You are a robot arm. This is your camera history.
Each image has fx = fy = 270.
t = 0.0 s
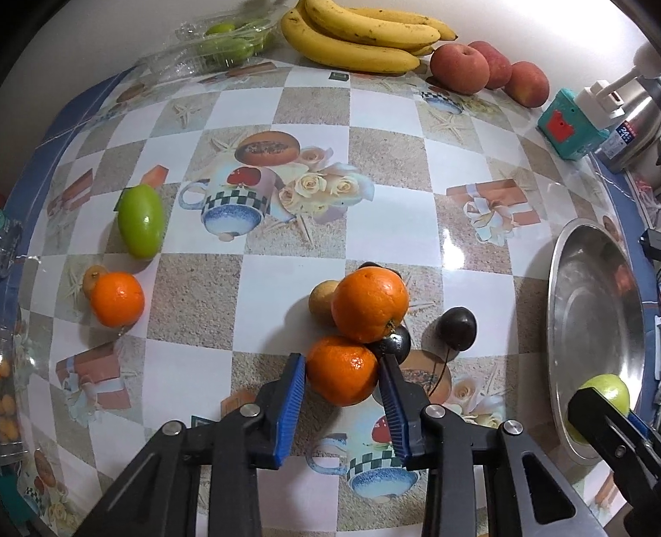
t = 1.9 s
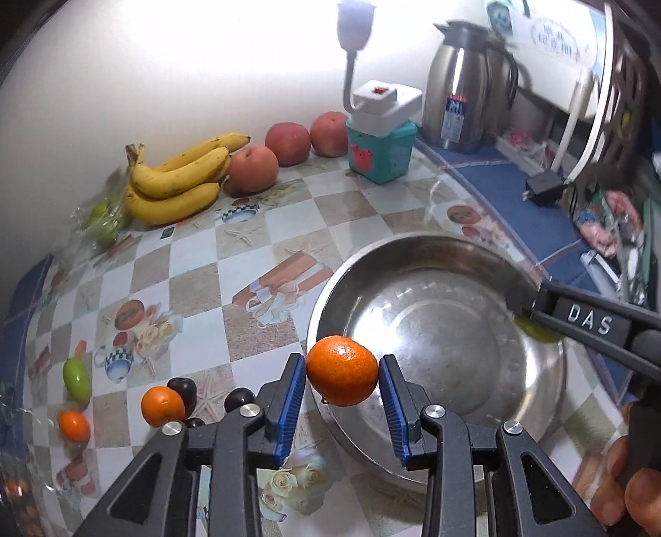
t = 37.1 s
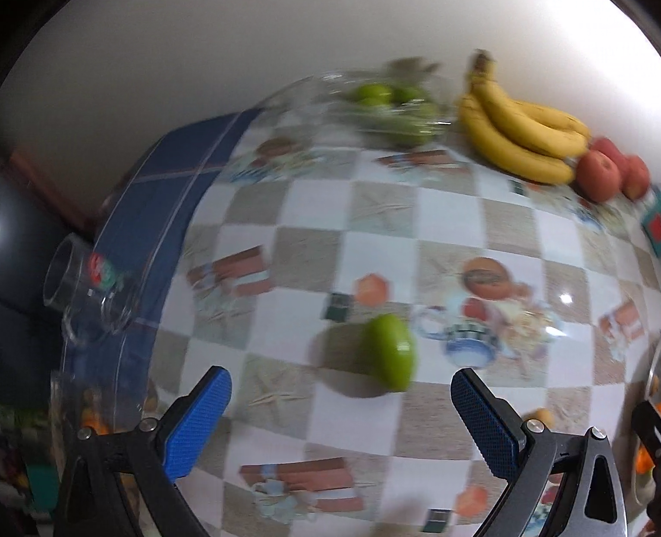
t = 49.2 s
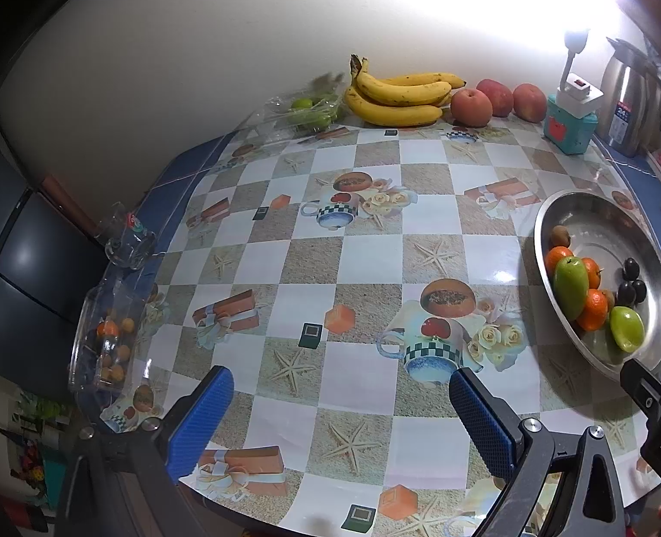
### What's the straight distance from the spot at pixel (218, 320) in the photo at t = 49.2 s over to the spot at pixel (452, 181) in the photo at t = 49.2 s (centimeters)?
33.0

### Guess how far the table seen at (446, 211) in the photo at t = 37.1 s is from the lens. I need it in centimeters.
23.4

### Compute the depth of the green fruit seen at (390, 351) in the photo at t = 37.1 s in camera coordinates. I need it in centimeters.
16.1

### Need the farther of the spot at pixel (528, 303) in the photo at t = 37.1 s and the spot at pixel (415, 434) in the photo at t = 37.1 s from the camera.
spot at pixel (528, 303) in the photo at t = 37.1 s

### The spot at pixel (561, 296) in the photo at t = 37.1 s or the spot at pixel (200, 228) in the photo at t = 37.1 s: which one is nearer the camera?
spot at pixel (561, 296) in the photo at t = 37.1 s

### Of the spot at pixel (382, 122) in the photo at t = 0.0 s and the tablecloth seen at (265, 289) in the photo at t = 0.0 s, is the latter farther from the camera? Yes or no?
no

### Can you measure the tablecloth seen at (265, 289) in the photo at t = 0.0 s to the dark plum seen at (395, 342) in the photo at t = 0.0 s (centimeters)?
8.2

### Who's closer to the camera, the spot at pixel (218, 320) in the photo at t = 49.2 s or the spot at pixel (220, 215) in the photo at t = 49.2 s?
spot at pixel (218, 320) in the photo at t = 49.2 s

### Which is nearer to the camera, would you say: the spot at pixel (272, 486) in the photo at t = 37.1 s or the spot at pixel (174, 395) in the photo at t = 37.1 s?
spot at pixel (272, 486) in the photo at t = 37.1 s

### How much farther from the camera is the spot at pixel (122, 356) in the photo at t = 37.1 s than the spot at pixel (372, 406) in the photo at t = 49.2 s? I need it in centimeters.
3.1

